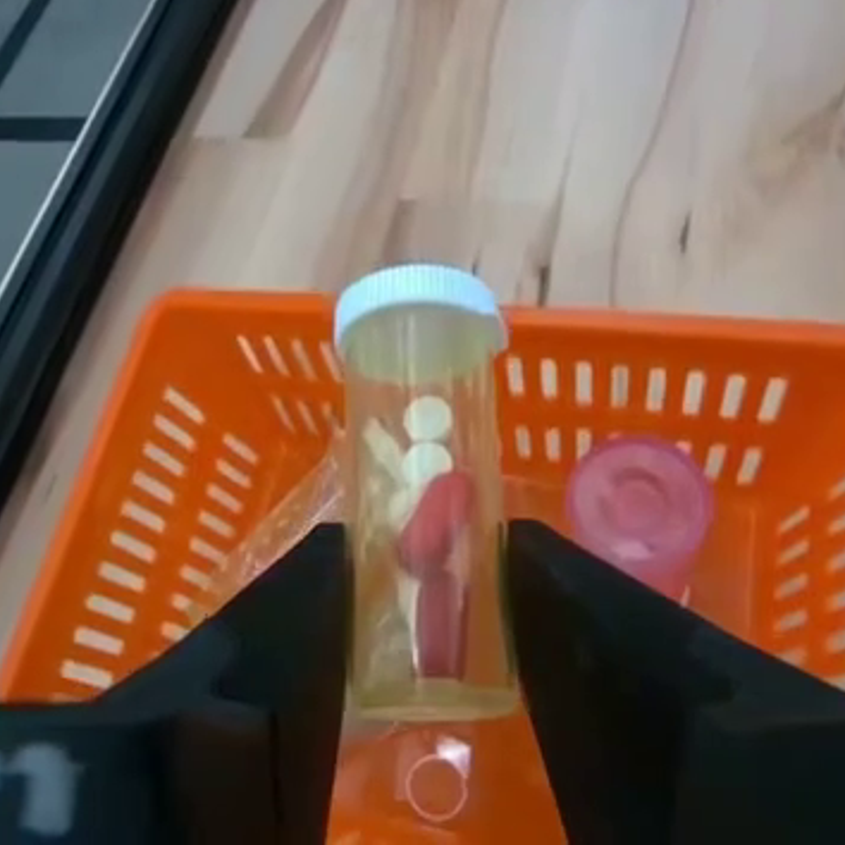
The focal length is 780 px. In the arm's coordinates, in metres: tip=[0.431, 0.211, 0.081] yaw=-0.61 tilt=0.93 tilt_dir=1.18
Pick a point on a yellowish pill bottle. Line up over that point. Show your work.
Yellowish pill bottle: pixel (423, 464)
Where the gripper would land: (437, 558)
Error right in the image ≈ 0.002 m
Error up in the image ≈ 0.006 m
Image right, in the arm's axes = (cos(yaw), sin(yaw)) = (cos(-0.61), sin(-0.61)) = (0.820, -0.573)
Image up, in the arm's axes = (-sin(yaw), cos(yaw)) = (0.573, 0.820)
Move = error right * image right + error up * image up = 0.002 * (0.820, -0.573) + 0.006 * (0.573, 0.820) = (0.005, 0.004) m
New position = tip + move = (0.431, 0.211) + (0.005, 0.004) = (0.436, 0.215) m
Distance to move = sqrt(0.005^2 + 0.004^2) = 0.006 m
Lined up before the move (within 0.02 m)? 0.006 < 0.02, so yes
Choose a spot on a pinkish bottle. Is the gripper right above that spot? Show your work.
Pinkish bottle: pixel (643, 497)
Where the gripper would land: (437, 558)
Error right in the image ≈ 0.030 m
Error up in the image ≈ 0.013 m
Image right, in the arm's axes = (cos(yaw), sin(yaw)) = (cos(-0.61), sin(-0.61)) = (0.820, -0.573)
Image up, in the arm's axes = (-sin(yaw), cos(yaw)) = (0.573, 0.820)
Move = error right * image right + error up * image up = 0.030 * (0.820, -0.573) + 0.013 * (0.573, 0.820) = (0.032, -0.007) m
New position = tip + move = (0.431, 0.211) + (0.032, -0.007) = (0.463, 0.204) m
Distance to move = sqrt(0.032^2 + (-0.007)^2) = 0.033 m
Lined up (within 0.02 m)? 0.033 >= 0.02, so no
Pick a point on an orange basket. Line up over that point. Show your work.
Orange basket: pixel (791, 366)
Where the gripper would land: (437, 558)
Error right in the image ≈ 0.059 m
Error up in the image ≈ 0.038 m
Image right, in the arm's axes = (cos(yaw), sin(yaw)) = (cos(-0.61), sin(-0.61)) = (0.820, -0.573)
Image up, in the arm's axes = (-sin(yaw), cos(yaw)) = (0.573, 0.820)
Move = error right * image right + error up * image up = 0.059 * (0.820, -0.573) + 0.038 * (0.573, 0.820) = (0.070, -0.003) m
New position = tip + move = (0.431, 0.211) + (0.070, -0.003) = (0.501, 0.208) m
Distance to move = sqrt(0.070^2 + (-0.003)^2) = 0.070 m
Lined up before the move (within 0.02 m)? 0.070 >= 0.02, so no
